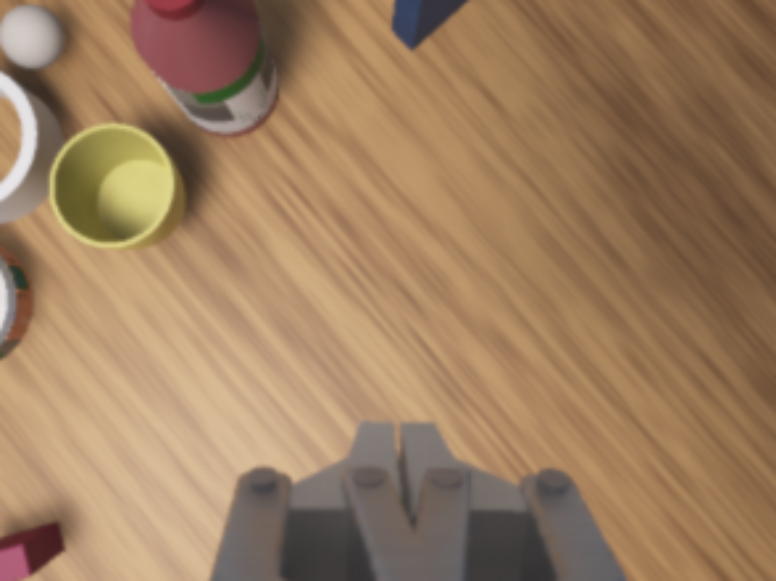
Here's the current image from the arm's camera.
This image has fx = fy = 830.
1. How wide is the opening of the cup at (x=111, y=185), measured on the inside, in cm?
7 centimeters
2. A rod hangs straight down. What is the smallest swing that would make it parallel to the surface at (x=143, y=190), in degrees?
90 degrees
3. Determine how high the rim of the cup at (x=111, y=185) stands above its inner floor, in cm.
6 centimeters
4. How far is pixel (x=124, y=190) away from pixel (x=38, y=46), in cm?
10 centimeters
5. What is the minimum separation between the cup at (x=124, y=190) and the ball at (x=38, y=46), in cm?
7 centimeters
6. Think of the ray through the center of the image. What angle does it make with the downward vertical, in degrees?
3 degrees
